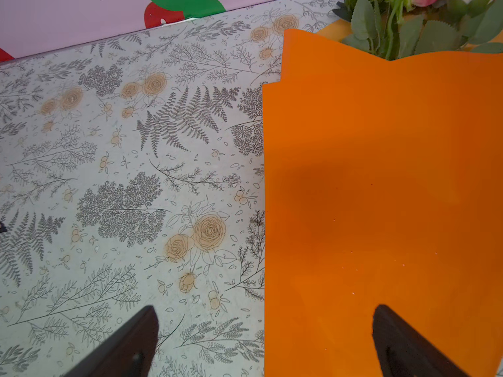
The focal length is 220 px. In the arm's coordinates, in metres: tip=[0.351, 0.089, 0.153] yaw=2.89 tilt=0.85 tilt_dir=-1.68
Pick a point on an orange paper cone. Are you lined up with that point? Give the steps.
Orange paper cone: at (415, 188)
Spot straight below the gripper: (282, 301)
Gap right in the picture ≈ 0.127 m
Gap up in the picture ≈ 0.091 m
Picture right, in the arm's axes = (cos(yaw), sin(yaw)) = (cos(2.89), sin(2.89)) = (-0.969, 0.249)
Picture up, in the arm's axes = (-sin(yaw), cos(yaw)) = (-0.249, -0.969)
Move = gap right · picture right + gap up · picture up = 0.127 · (-0.969, 0.249) + 0.091 · (-0.249, -0.969) = (-0.146, -0.057) m
New position = tip + move = (0.351, 0.089) + (-0.146, -0.057) = (0.205, 0.032) m
Length of the move = √((-0.146)² + (-0.057)²) = 0.157 m
Lined up (within 0.02 m)? 0.157 ≥ 0.02, so no
